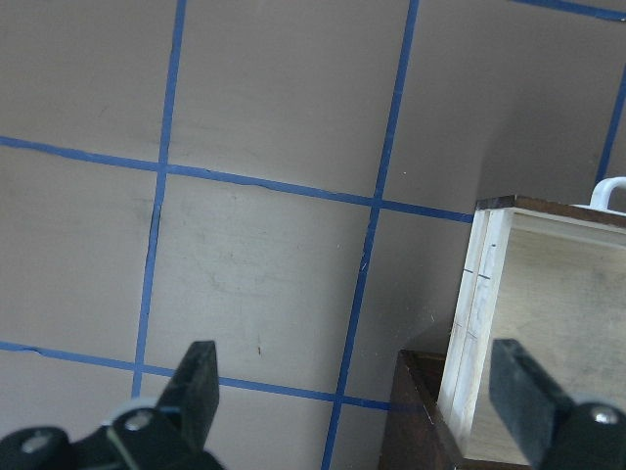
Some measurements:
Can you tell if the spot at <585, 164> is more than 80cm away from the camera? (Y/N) N
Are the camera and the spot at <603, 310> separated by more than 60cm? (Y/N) N
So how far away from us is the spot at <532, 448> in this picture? ~11.4cm
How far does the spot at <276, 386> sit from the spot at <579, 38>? ~51.1cm
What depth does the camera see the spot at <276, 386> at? ~54.1cm
